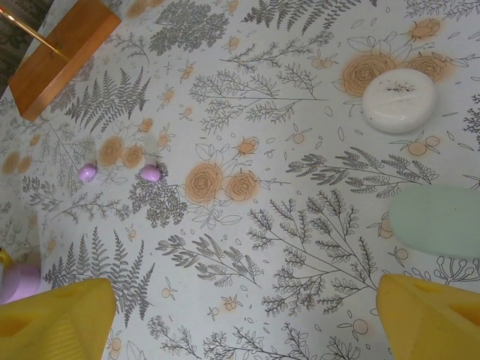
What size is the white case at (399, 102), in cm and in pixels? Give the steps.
True span: about 4.8 cm
Edge pixels: (399, 68), (399, 133)
Apparent span = 133 - 68 = 65 px
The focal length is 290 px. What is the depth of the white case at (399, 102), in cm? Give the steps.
Distance = focal length * true span / apparent span = 290 * 4.8 / 65 = 21.4 cm
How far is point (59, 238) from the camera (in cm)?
34.2
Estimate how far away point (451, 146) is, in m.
0.201
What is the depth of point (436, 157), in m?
0.203
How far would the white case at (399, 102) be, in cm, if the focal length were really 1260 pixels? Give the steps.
Distance = focal length * true span / apparent span = 1260 * 4.8 / 65 = 93.0 cm
